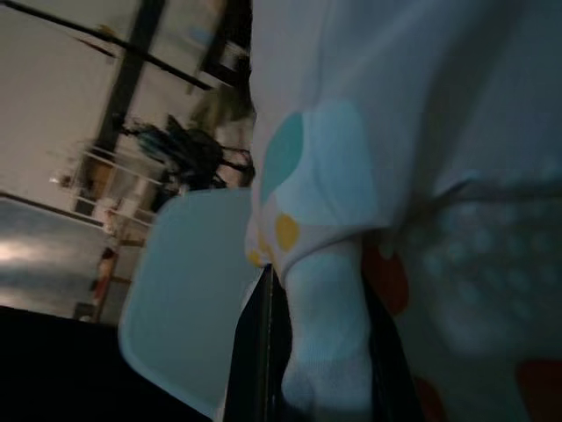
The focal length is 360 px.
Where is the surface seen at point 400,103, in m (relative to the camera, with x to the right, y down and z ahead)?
(0.023, -0.021, 0.072)

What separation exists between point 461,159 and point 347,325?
55mm

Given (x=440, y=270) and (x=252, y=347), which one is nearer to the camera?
(x=252, y=347)

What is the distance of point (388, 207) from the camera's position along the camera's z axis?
6.9cm

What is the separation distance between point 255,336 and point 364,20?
0.215 ft

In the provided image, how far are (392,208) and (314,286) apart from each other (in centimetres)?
2.1

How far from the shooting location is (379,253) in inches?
4.00

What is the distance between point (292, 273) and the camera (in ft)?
0.22

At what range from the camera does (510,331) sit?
10.8 centimetres

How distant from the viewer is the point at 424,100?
2.91 inches

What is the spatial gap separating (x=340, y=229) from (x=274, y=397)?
0.03 m

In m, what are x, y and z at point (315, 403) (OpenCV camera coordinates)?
(0.006, 0.034, 0.062)

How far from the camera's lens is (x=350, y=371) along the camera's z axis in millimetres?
61

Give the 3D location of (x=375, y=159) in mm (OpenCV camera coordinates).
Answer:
(18, -10, 69)

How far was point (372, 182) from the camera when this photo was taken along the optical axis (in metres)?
0.07

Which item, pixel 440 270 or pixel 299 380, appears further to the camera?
pixel 440 270

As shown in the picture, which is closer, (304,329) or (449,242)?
(304,329)

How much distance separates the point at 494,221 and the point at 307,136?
72 mm

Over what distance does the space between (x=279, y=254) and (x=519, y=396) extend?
0.09 meters

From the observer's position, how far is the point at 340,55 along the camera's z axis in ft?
0.24

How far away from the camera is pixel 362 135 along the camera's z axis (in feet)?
0.23
